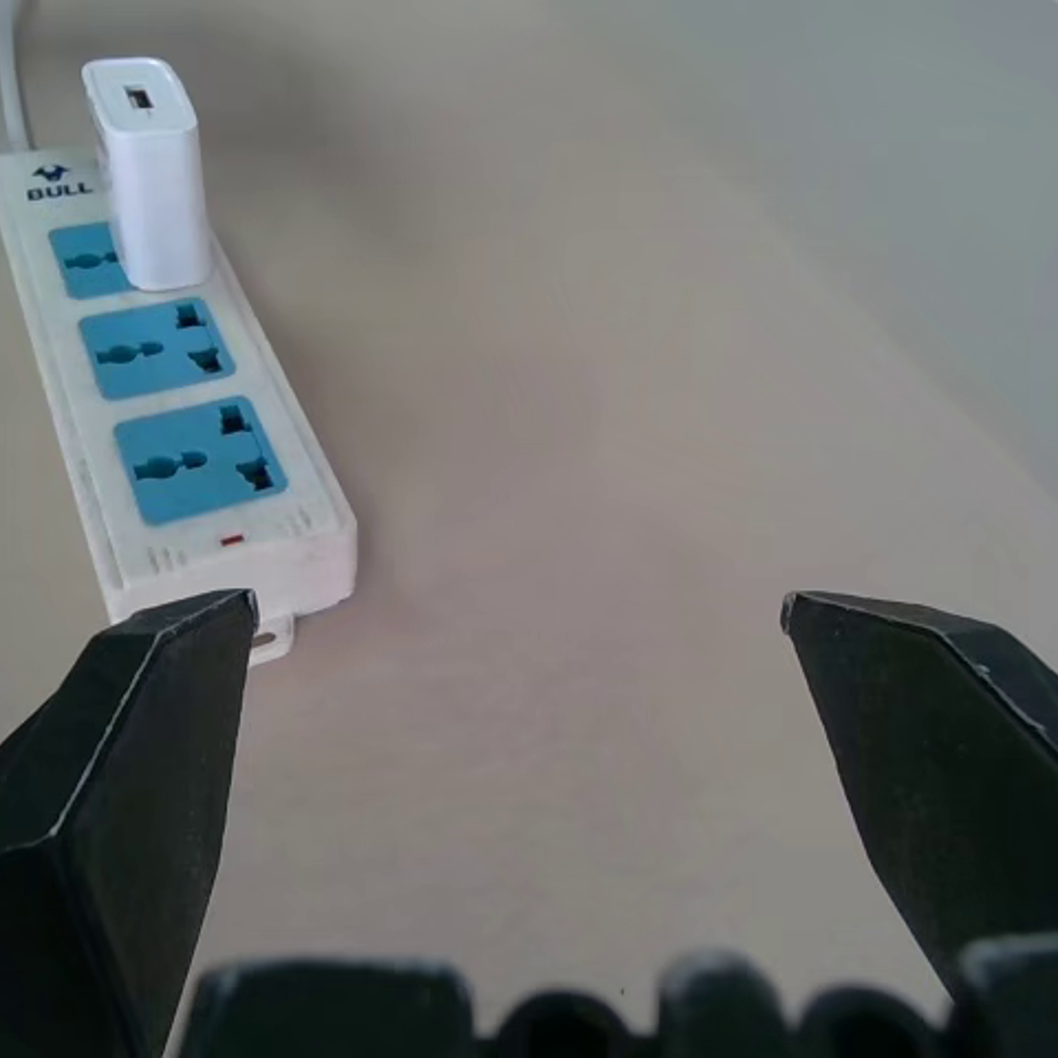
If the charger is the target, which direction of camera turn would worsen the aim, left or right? Right
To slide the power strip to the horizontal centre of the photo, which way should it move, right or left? Right
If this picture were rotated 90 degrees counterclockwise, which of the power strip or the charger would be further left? The charger
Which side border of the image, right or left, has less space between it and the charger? Left
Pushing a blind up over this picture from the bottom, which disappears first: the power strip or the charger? The power strip
